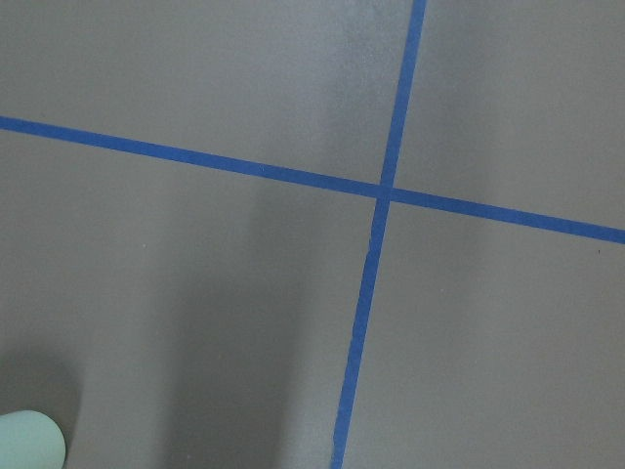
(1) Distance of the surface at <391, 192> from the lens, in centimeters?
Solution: 34.0 cm
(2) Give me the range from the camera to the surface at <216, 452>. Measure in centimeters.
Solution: 32.6 cm
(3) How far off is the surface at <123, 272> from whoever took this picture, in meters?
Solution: 0.339 m
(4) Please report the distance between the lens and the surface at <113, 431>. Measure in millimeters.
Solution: 328 mm
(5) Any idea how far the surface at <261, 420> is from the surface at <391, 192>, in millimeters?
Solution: 193 mm
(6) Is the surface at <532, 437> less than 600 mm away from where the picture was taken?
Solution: Yes
